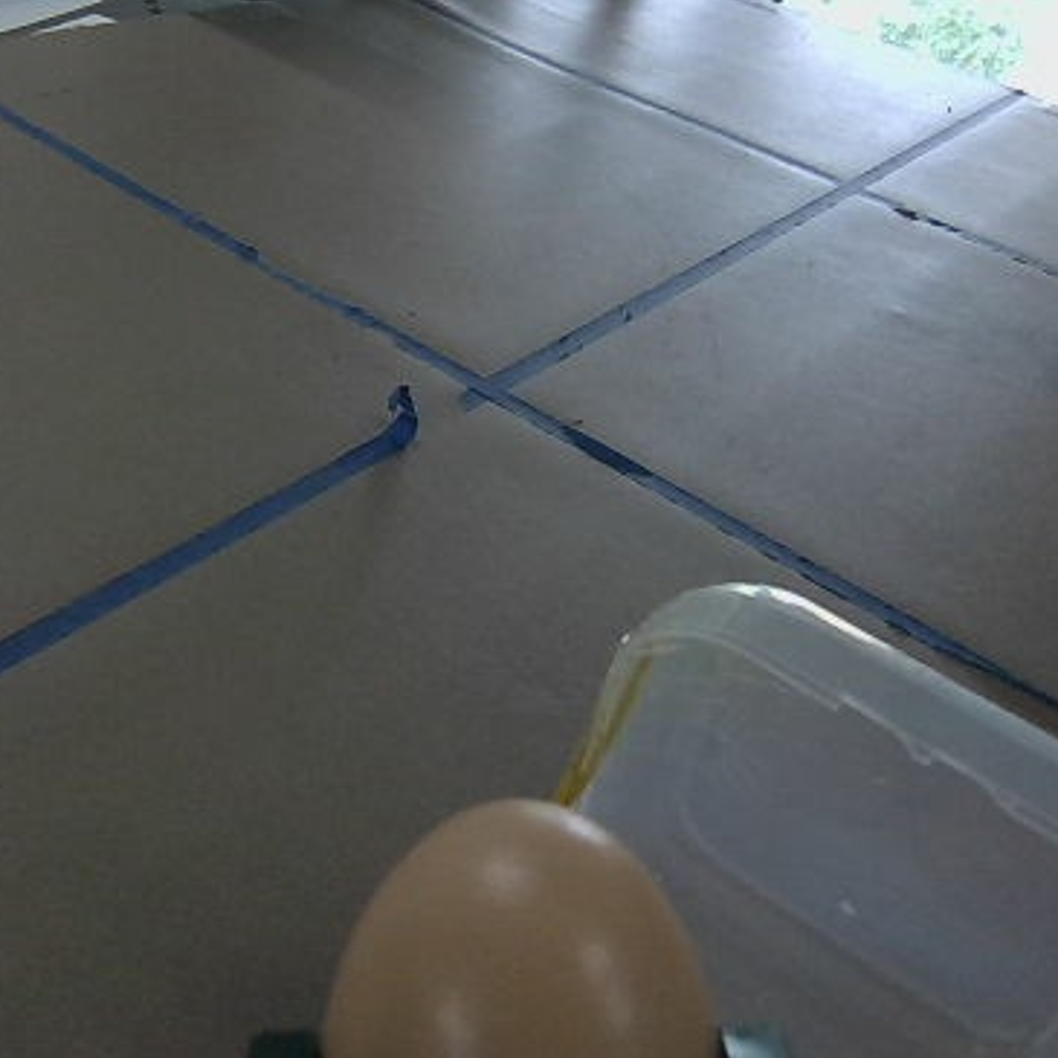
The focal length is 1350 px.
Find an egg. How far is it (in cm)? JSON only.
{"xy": [520, 943], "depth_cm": 14.8}
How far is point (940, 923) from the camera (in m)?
0.23
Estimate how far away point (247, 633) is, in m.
0.40
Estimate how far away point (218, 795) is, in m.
0.35
